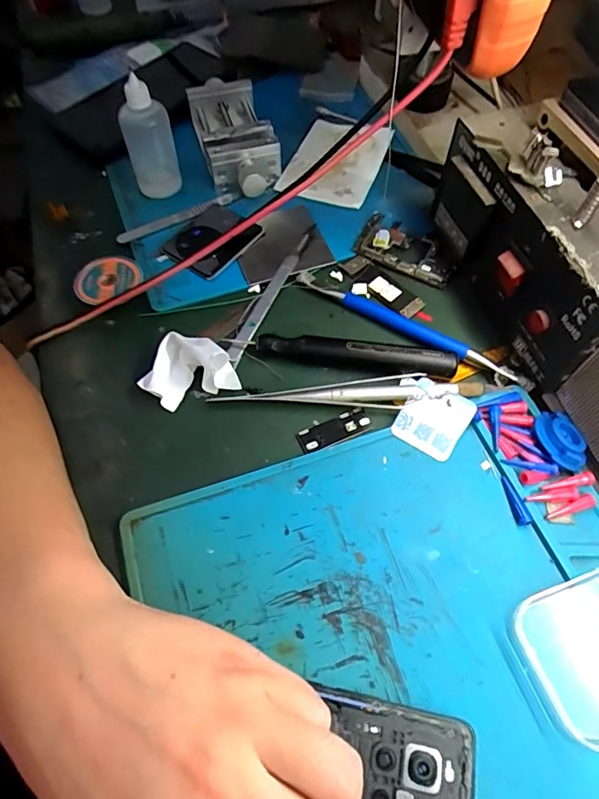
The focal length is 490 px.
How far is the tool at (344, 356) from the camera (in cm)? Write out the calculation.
Edges: (255, 343), (458, 366)
Real span parallel to the image plane: about 12.7 cm
Span in the image = sqrt((458 - 255)^2 + (366 - 343)^2) = 204 px
Depth = focal length * real span / span in the image = 490 * 12.7 / 204 = 30.5 cm
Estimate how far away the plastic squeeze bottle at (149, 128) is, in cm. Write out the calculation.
Edges: (130, 72), (169, 197)
Real span parallel to the image plane: about 9.8 cm
Span in the image = sqrt((169 - 130)^2 + (197 - 72)^2) = 131 px
Depth = focal length * real span / span in the image = 490 * 9.8 / 131 = 36.7 cm
